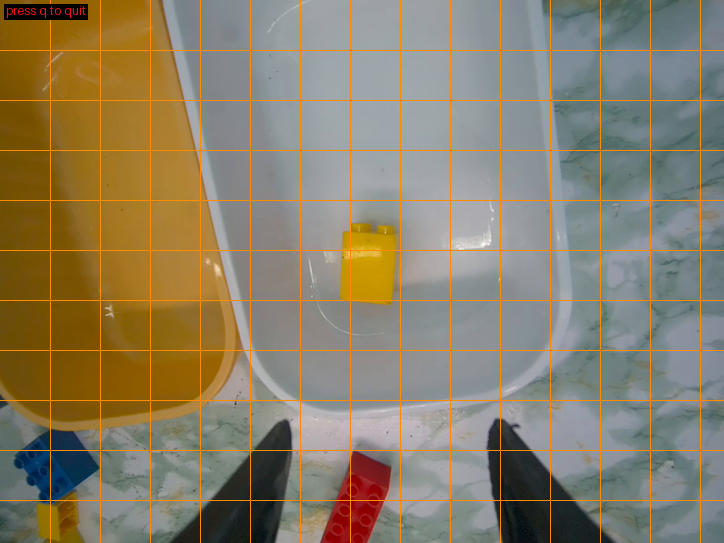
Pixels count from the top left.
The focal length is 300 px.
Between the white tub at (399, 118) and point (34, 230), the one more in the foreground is the white tub at (399, 118).
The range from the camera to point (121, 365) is 243 millimeters.
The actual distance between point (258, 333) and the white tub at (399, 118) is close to 147 millimeters.
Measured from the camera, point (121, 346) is 250 millimeters away.
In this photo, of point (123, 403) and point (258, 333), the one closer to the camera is point (258, 333).
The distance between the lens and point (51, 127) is 235 millimeters.
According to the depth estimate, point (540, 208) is 134 millimeters from the camera.
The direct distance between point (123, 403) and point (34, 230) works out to 129 millimeters.
